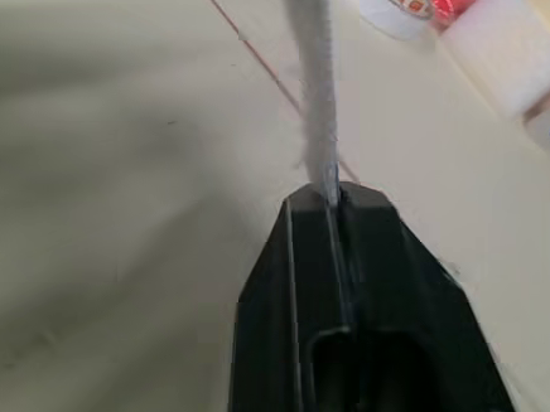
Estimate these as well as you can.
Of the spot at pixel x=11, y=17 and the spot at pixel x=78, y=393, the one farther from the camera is the spot at pixel x=11, y=17.
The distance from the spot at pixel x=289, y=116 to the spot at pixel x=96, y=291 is 4.8 in.
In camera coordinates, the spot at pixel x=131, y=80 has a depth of 6.5 in.
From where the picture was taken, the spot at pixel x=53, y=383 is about 4.2 in away.
